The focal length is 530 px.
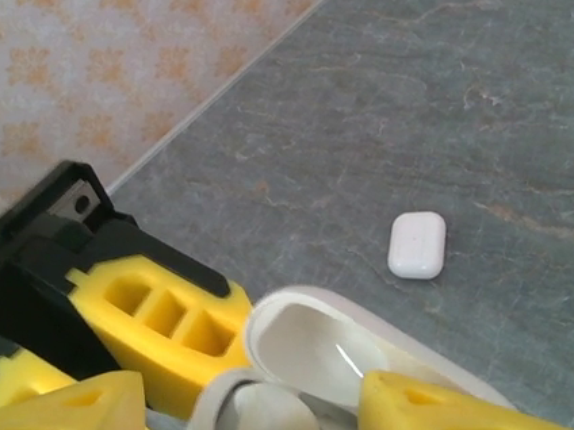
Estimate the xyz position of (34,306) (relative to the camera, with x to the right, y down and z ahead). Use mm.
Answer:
(-69, 25, 140)

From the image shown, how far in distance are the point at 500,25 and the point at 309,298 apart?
553 millimetres

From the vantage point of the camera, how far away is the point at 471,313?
1.377ft

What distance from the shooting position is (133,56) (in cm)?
67.3

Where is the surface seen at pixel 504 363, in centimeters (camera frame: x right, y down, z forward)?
(15.5, 10.6, 39.3)

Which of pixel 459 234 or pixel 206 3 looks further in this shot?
pixel 206 3

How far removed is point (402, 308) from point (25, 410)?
0.395 meters

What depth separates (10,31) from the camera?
57.0 cm

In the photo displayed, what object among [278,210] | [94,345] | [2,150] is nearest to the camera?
[94,345]

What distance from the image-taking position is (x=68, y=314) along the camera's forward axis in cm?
13.3

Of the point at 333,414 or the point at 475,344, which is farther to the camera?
the point at 475,344

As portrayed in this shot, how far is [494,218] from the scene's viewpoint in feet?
1.484

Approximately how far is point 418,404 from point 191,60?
710mm

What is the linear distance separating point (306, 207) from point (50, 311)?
15.92 inches

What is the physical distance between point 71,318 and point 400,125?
45.9 cm

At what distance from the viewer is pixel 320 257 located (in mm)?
497

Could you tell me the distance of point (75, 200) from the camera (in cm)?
16.1

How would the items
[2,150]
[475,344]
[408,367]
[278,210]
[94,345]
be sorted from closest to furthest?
[408,367] < [94,345] < [475,344] < [278,210] < [2,150]

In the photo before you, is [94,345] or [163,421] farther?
[163,421]

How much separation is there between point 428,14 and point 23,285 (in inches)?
23.12

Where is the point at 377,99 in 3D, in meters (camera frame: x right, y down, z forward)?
(0.096, -0.125, 0.575)

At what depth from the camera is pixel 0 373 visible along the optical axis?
0.112m

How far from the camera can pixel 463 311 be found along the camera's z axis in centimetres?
42.2
